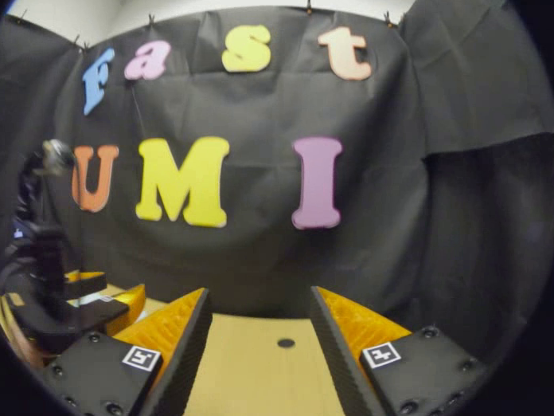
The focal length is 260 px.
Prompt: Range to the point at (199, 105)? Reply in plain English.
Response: 87.8 centimetres, roughly.

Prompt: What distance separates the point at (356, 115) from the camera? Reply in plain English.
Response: That's 84.5 centimetres.

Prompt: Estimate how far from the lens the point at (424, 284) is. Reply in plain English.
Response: Around 89.9 centimetres.

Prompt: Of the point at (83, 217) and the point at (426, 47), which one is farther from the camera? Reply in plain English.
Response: The point at (83, 217) lies farther out.

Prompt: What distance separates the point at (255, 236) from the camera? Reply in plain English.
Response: Close to 85.3 centimetres.

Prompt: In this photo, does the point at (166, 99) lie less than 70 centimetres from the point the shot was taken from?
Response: No.

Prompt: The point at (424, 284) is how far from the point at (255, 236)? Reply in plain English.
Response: That's roughly 72.0 centimetres.

